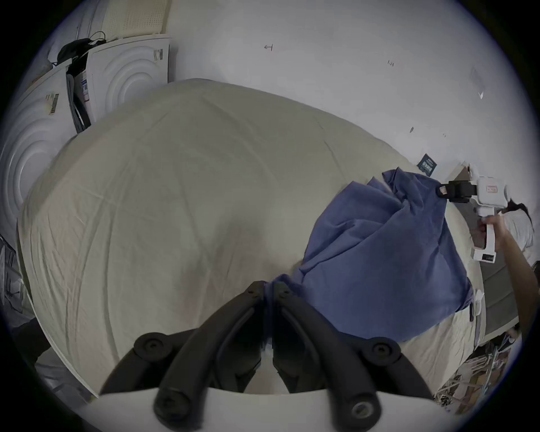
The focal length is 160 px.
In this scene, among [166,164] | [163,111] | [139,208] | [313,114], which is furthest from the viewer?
[313,114]

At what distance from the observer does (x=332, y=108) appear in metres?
0.728

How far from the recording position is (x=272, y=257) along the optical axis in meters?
0.171

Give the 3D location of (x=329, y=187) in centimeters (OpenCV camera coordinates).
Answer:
(10.6, -5.2, 26.9)

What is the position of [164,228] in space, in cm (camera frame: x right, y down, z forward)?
(-12.1, 1.4, 15.7)

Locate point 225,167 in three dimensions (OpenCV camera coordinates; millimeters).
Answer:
(-70, -76, 233)

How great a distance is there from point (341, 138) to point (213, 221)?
49.5 cm

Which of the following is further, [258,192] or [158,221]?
[258,192]

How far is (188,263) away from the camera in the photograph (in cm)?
14.5

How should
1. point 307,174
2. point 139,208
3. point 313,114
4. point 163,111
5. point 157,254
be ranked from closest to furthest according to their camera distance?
point 157,254, point 139,208, point 307,174, point 163,111, point 313,114

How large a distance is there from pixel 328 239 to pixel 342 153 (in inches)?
11.67

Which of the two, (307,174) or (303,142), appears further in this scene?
(303,142)

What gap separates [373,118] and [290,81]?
520 millimetres

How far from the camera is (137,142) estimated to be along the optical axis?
0.228 m

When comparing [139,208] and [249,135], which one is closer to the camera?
[139,208]

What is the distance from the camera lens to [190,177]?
20.6cm

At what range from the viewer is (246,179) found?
0.229 m

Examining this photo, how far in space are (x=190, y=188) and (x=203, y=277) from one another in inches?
4.69

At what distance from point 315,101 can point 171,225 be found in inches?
37.03

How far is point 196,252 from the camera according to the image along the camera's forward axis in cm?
15.3

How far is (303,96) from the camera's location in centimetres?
71.9

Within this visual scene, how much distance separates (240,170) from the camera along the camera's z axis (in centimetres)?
23.6

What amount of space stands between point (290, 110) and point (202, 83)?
1.757 feet
